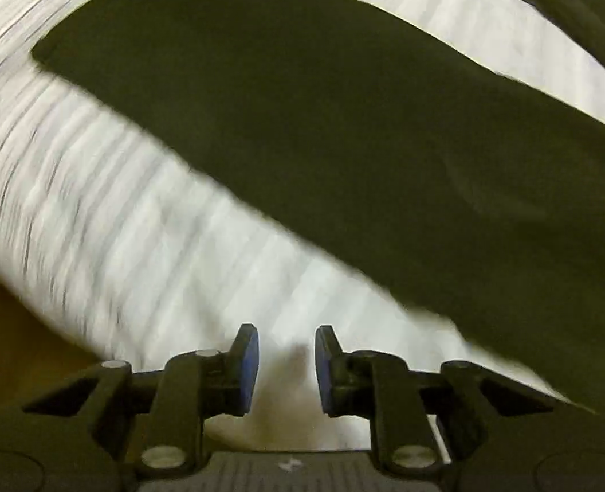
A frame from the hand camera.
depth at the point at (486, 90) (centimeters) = 24.3
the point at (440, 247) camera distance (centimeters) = 20.5
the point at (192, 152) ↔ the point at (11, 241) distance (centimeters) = 11.0
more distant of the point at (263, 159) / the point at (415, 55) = point at (415, 55)
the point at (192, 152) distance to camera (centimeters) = 21.0
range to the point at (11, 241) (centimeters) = 18.9
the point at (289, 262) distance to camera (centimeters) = 20.4
